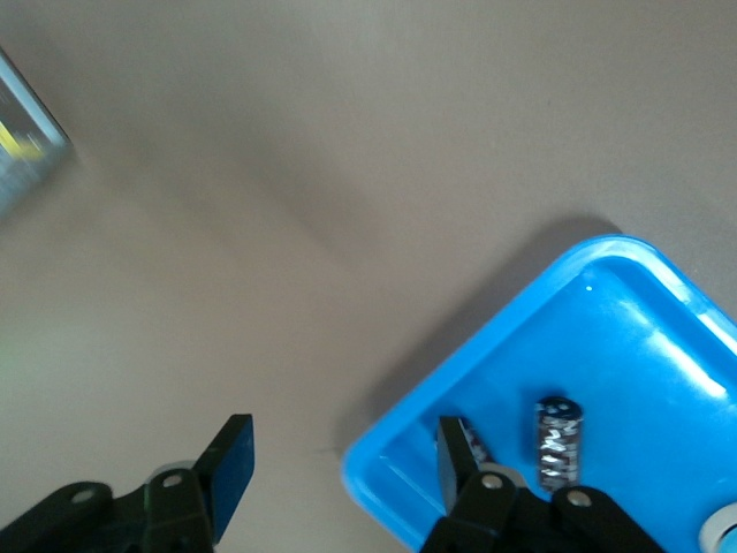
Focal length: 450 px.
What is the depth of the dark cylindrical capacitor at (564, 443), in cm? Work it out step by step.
Real size ≈ 2.6 cm
Opposite edges: (538, 445), (579, 443)
Size in the image = √((579 − 538)² + (445 − 443)²) = 41 px
Distance from the camera = focal length × real size / size in the image = 450 × 2.6 / 41 = 28.5 cm
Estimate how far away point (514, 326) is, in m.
0.272
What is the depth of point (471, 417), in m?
0.326
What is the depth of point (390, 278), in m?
0.312
